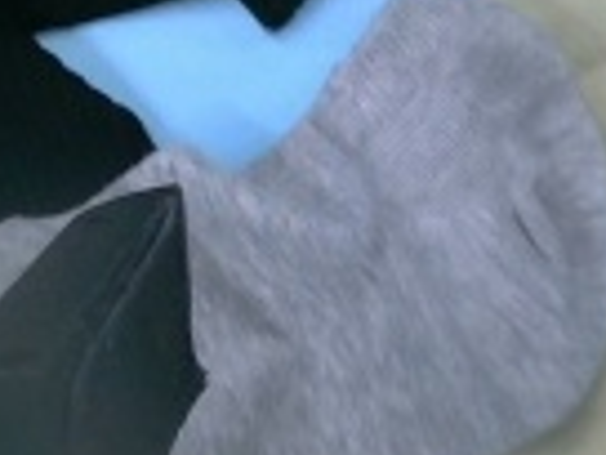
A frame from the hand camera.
point (425, 78) / point (33, 354) distance (metres): 0.102
more distant of point (256, 434) / point (33, 354): point (256, 434)
estimated depth of point (559, 216) (metres): 0.162
closer one (point (300, 278), point (474, 256)): point (474, 256)
point (429, 305) observed depth (metres): 0.166
